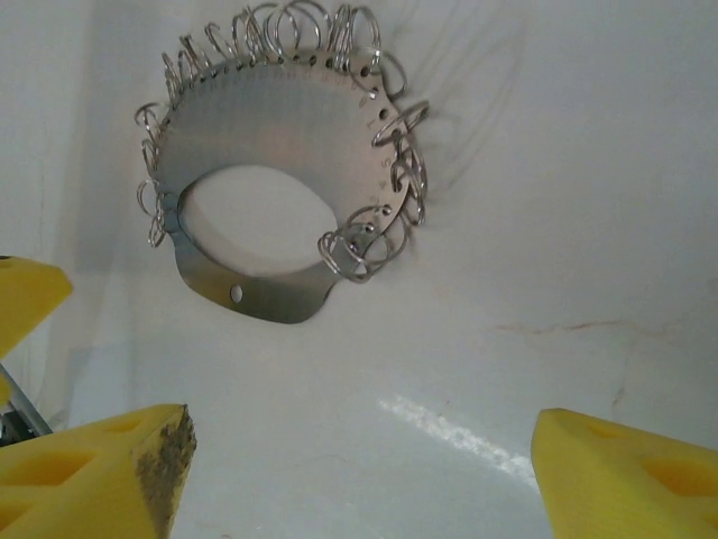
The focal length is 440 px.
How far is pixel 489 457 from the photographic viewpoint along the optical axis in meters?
0.140

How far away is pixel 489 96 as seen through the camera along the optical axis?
137 millimetres

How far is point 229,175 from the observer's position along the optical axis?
221 mm

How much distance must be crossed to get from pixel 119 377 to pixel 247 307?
0.501 feet

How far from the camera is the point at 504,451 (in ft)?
0.448

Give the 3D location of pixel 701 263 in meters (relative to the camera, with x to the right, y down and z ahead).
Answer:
(0.084, -0.001, 0.106)

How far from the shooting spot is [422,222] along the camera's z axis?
0.503ft

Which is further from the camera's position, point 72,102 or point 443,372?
point 72,102

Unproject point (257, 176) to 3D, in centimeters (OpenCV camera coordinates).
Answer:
(-4.7, -4.4, 20.7)

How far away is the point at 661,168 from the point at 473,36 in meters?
0.070

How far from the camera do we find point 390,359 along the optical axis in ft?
0.533

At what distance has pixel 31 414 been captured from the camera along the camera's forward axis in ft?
1.382

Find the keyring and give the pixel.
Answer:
[275, 135]

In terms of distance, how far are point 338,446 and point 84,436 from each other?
0.119 meters

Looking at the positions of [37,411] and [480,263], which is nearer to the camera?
[480,263]

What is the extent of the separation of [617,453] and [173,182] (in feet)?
0.811

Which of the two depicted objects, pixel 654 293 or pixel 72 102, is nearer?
pixel 654 293

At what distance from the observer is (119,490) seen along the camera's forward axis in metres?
0.068
